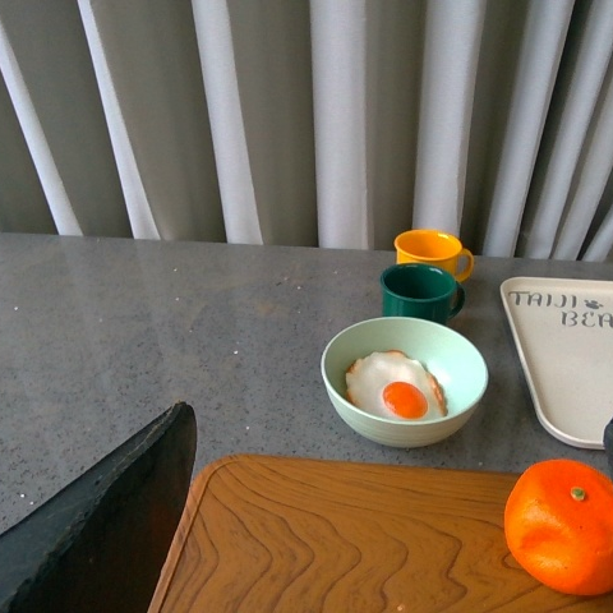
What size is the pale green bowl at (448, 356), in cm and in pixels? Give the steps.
Real size ≈ 12.2 cm
Edges: (325, 382), (487, 382)
Size in the image = 487 - 325 = 162 px
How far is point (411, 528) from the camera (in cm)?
32.8
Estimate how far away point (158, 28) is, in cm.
58.0
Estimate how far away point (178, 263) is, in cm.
66.5
